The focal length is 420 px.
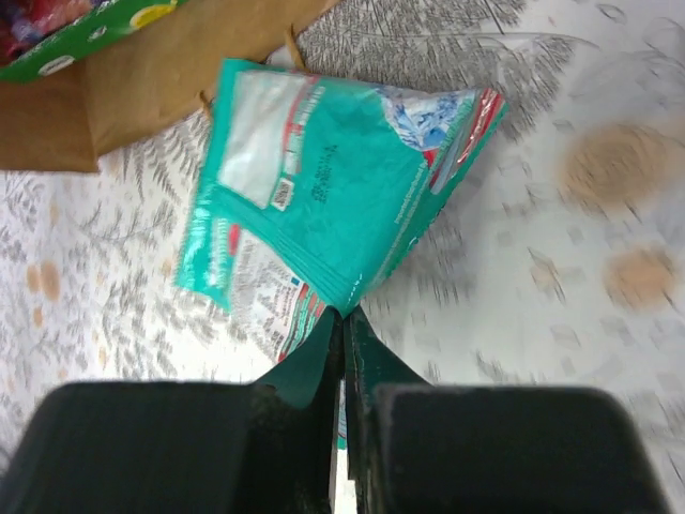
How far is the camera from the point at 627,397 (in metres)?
0.146

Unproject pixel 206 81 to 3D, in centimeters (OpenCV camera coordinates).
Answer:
(-8.3, -10.6, 24.6)

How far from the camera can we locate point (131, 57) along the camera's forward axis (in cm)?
28.3

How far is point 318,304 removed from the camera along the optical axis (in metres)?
0.152

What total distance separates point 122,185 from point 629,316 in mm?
324

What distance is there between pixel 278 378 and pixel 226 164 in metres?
0.155

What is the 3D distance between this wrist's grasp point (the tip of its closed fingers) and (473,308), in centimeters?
5.9

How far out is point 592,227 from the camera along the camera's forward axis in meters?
0.147

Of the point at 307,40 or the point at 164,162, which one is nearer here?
the point at 307,40

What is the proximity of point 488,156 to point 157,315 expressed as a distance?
250mm

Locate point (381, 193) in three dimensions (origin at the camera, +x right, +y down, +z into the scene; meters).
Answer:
(0.011, -0.021, 0.128)

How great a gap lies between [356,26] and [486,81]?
0.069 metres

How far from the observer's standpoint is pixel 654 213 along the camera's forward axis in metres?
0.137

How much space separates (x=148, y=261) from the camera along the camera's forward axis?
302 millimetres

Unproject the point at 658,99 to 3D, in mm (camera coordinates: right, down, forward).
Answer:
(101, -52, 133)

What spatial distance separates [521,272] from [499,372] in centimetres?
4.2

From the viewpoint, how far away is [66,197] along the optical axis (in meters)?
0.362

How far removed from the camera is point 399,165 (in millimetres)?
125

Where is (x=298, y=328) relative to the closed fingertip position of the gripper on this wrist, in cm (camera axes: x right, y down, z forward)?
(-1.8, 0.7, 1.6)

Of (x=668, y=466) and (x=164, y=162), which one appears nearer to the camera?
(x=668, y=466)

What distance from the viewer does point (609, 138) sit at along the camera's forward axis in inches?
5.58

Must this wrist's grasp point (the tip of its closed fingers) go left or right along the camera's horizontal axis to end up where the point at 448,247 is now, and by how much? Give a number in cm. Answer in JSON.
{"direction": "right", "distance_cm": 4.4}

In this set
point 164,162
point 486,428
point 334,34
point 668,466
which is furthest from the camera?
point 164,162

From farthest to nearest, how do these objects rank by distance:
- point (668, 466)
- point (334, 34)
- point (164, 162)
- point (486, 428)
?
point (164, 162) → point (334, 34) → point (668, 466) → point (486, 428)

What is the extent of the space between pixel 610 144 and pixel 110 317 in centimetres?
35.6

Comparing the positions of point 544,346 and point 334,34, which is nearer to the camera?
point 544,346

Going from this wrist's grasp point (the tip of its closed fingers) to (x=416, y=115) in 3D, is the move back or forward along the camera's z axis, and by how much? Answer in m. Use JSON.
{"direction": "back", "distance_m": 0.025}
